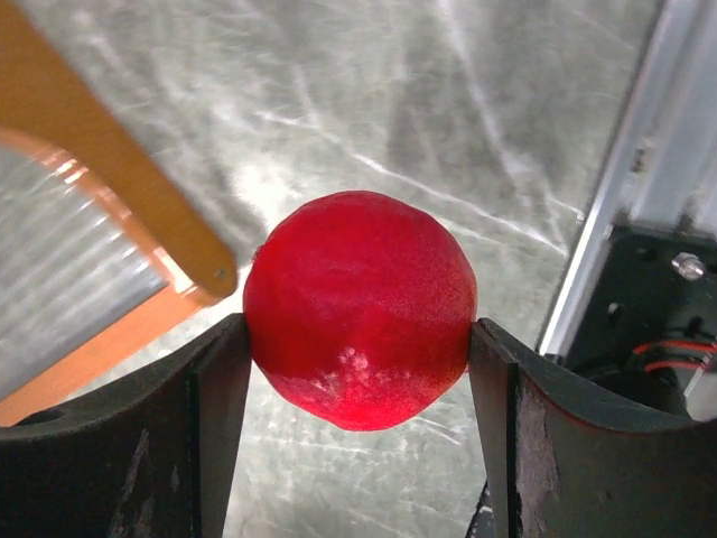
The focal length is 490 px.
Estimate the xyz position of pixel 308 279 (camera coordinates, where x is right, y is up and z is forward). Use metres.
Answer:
(-0.013, -0.003, 0.127)

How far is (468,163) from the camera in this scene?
0.730ft

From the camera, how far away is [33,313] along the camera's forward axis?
299 millimetres

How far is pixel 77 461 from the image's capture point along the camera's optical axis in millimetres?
61

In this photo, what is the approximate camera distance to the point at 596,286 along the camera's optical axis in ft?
0.762

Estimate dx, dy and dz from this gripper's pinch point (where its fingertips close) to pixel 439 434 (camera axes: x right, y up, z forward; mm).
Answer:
(49, -85, 152)

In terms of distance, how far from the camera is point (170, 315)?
255 millimetres

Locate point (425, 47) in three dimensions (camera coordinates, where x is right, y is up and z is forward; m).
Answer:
(0.028, 0.094, 0.203)

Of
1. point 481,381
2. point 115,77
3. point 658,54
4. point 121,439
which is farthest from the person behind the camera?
point 115,77

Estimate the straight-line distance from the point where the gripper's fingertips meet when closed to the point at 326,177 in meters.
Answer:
0.107

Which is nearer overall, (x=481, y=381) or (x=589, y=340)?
(x=481, y=381)

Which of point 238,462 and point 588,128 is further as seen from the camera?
point 238,462

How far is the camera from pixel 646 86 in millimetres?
197

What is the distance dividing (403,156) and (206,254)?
0.107 metres

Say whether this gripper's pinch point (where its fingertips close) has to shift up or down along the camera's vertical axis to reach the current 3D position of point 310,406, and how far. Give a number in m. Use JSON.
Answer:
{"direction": "down", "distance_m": 0.021}

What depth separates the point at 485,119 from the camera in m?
0.213

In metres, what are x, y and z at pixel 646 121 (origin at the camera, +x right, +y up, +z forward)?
(0.125, 0.064, 0.203)

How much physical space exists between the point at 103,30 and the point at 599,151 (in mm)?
228

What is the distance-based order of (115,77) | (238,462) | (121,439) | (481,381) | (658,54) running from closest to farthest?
(121,439) < (481,381) < (658,54) < (115,77) < (238,462)

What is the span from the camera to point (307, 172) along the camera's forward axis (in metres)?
0.235

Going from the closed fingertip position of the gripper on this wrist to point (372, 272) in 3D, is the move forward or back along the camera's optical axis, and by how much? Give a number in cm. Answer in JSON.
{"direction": "back", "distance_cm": 2.4}

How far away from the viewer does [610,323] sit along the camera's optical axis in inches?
9.44

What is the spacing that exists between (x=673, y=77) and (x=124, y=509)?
23.5 cm

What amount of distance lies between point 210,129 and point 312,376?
0.151 metres

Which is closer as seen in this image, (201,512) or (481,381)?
(201,512)

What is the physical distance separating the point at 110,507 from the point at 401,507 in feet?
1.010

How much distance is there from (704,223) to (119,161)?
10.67 inches
